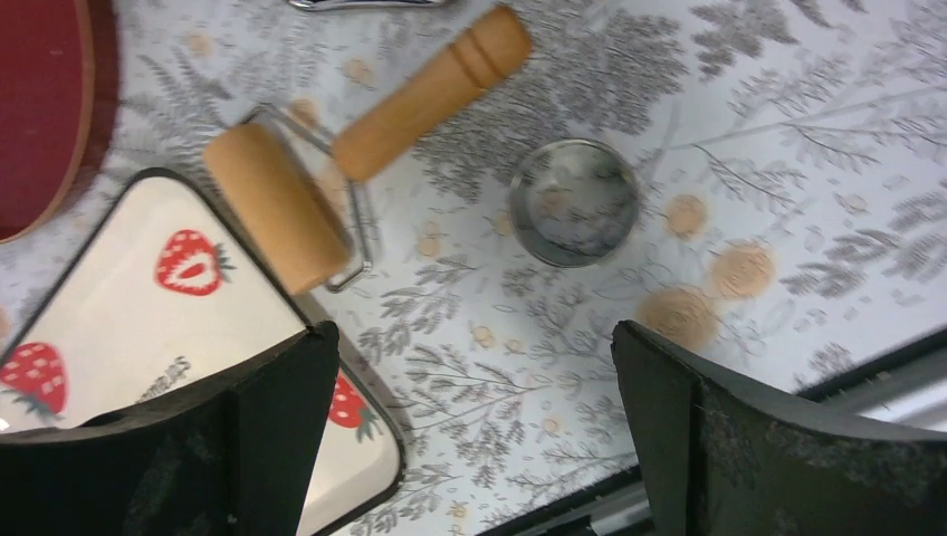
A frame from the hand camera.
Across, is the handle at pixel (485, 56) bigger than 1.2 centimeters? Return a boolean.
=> True
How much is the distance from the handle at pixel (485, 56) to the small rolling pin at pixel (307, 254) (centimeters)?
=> 14.0 centimeters
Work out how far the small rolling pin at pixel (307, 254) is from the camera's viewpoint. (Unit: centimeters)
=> 26.8 centimeters
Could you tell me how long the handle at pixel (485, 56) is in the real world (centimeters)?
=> 11.4 centimeters
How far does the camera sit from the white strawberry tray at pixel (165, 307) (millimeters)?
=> 346 millimeters
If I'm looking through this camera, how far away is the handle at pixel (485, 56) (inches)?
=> 8.7 inches
